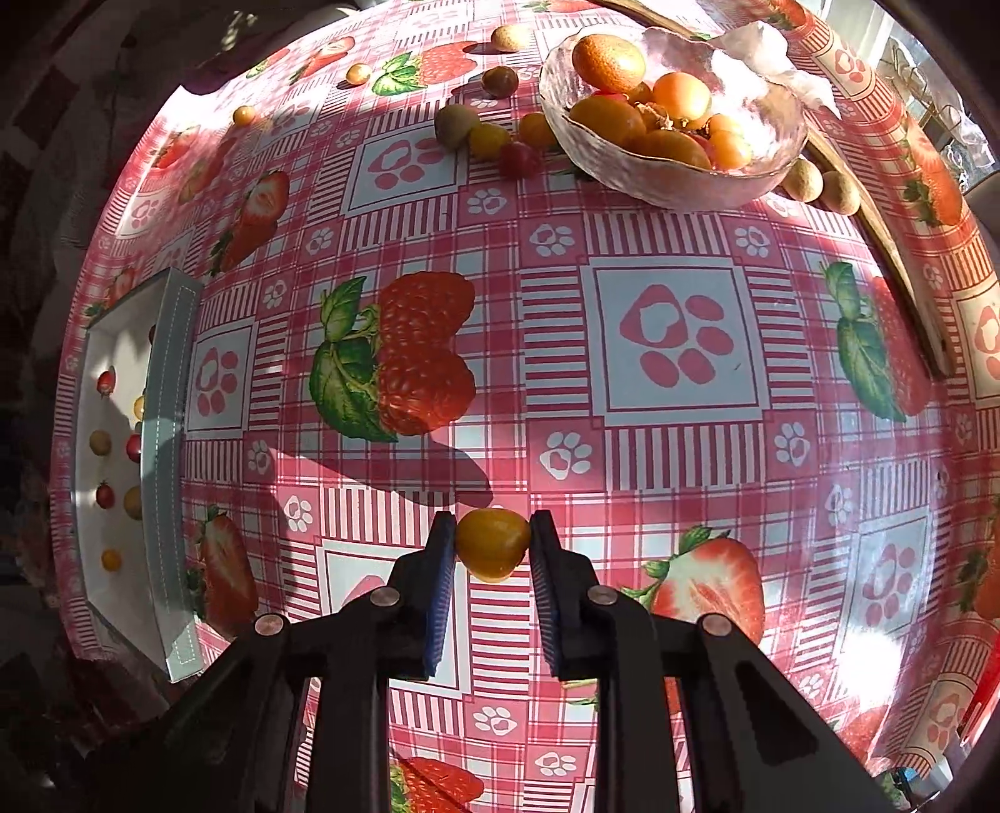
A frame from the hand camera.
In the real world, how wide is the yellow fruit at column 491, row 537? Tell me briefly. My estimate is 2.3 cm.
